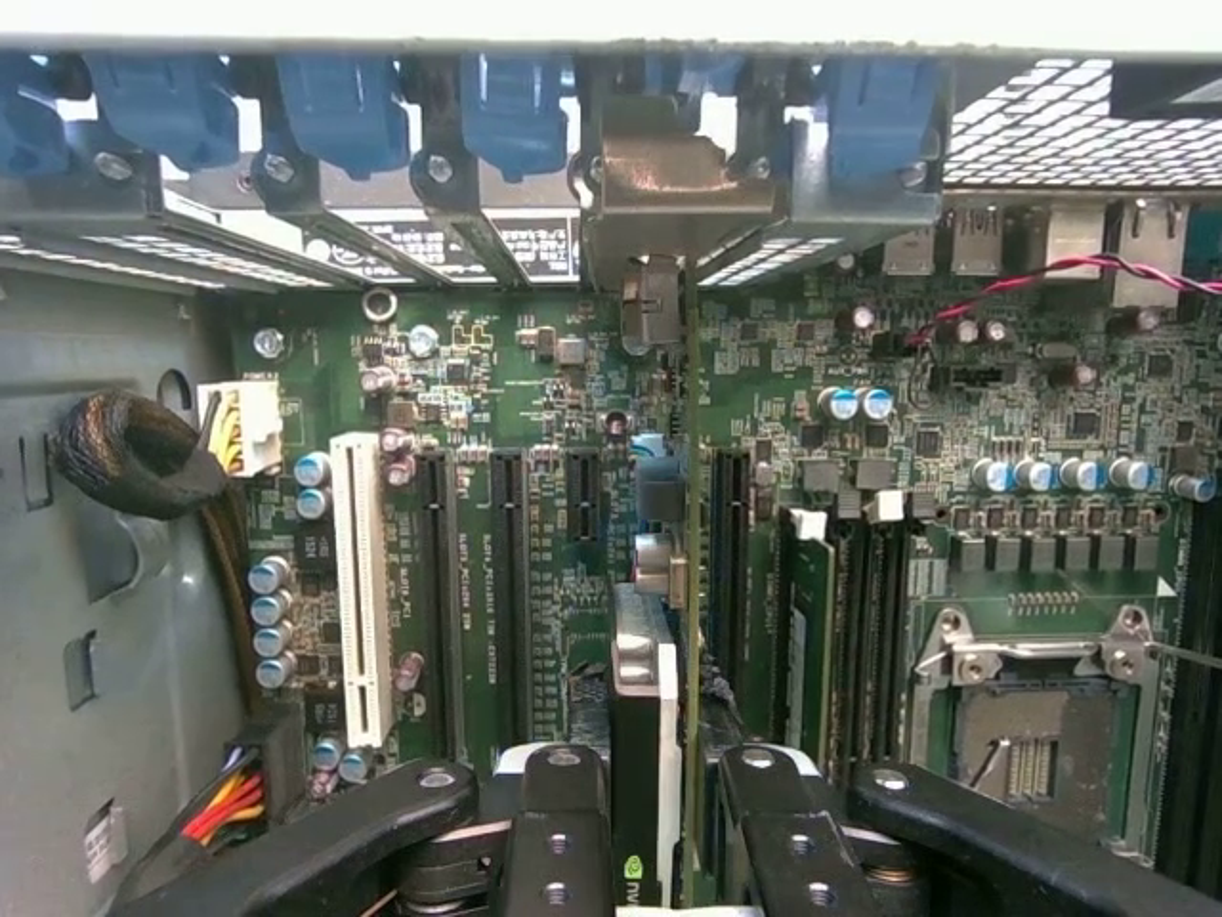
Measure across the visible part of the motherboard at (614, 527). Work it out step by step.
True size ≈ 27.3 cm
Endpoints: (249, 497), (1181, 575)
Size in pixels = √((1181 − 249)² + (575 − 497)²) = 935 px
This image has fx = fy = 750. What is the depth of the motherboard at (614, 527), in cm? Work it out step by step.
Depth = focal length × true size / size in pixels = 750 × 27.3 / 935 = 21.9 cm
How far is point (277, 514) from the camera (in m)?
0.21
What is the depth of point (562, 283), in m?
0.20
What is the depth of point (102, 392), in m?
0.15
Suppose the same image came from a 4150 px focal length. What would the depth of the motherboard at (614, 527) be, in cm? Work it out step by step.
Depth = focal length × true size / size in pixels = 4150 × 27.3 / 935 = 121.2 cm
